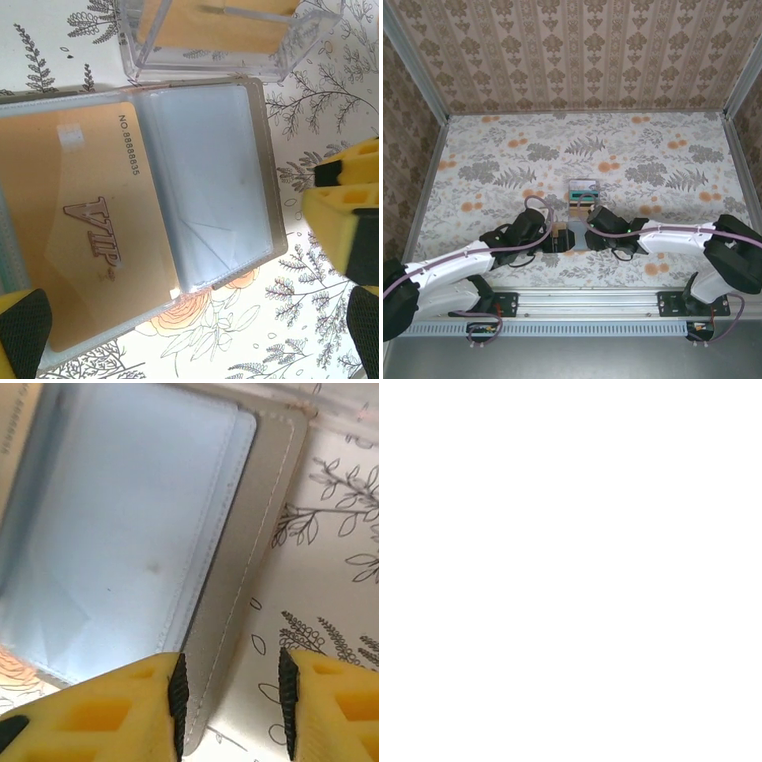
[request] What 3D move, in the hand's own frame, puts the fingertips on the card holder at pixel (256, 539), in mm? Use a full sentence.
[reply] The displacement from the fingertips to the card holder at pixel (256, 539) in the end-effector frame is 7 millimetres to the right, 17 millimetres up and 33 millimetres forward.
